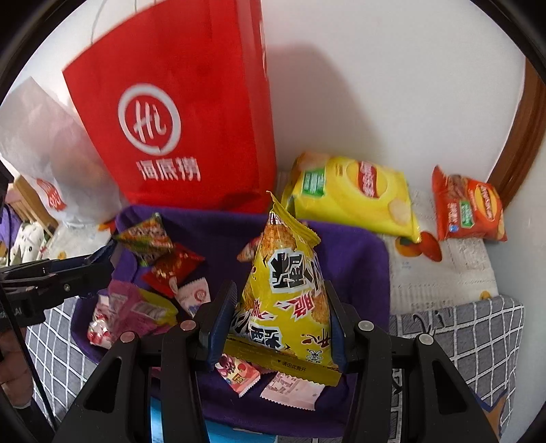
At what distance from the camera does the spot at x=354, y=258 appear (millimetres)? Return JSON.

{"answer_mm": 209}

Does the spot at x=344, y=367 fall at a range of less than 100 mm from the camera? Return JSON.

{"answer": true}

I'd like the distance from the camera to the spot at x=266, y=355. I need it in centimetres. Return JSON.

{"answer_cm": 8.7}

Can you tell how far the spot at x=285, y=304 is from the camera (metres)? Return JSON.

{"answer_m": 0.078}

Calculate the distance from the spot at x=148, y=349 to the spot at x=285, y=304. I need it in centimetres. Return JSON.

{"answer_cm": 6.0}

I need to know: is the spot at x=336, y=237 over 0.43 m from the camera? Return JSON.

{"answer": false}

